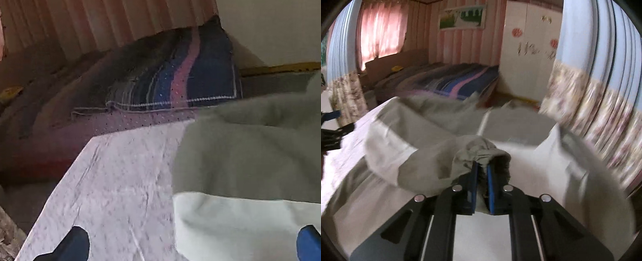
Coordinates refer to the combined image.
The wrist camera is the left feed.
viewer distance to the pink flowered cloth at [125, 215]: 321 millimeters
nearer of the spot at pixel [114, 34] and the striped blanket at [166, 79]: the striped blanket at [166, 79]
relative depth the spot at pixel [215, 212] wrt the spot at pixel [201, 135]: -65 millimeters
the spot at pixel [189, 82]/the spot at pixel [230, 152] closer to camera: the spot at pixel [230, 152]
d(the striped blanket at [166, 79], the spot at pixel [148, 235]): 1151 millimeters
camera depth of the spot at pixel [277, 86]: 2154 millimeters
